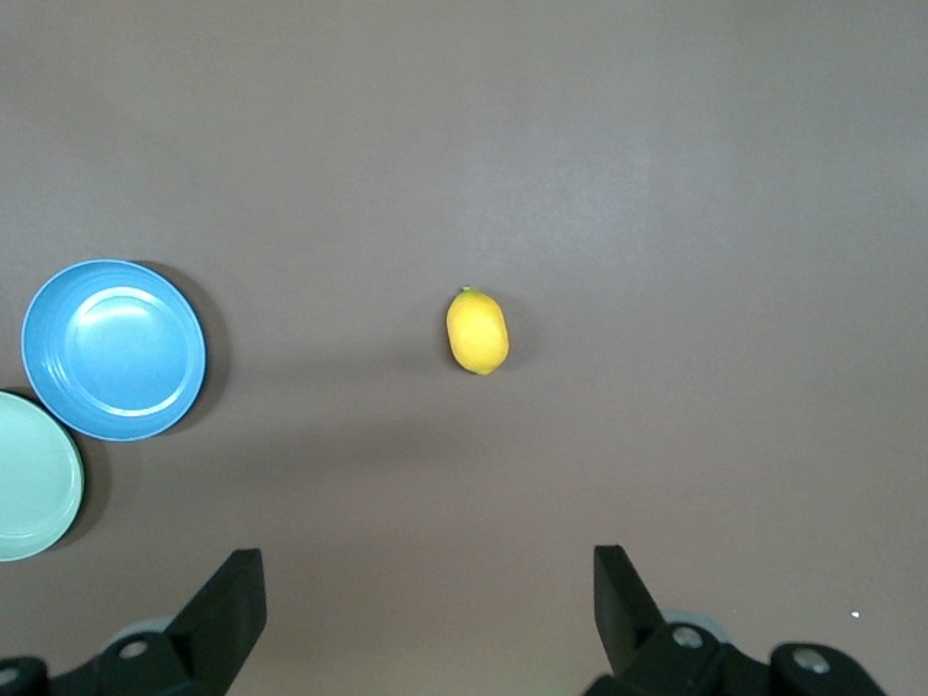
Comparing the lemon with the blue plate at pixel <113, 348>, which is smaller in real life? the lemon
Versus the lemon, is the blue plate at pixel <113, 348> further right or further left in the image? left
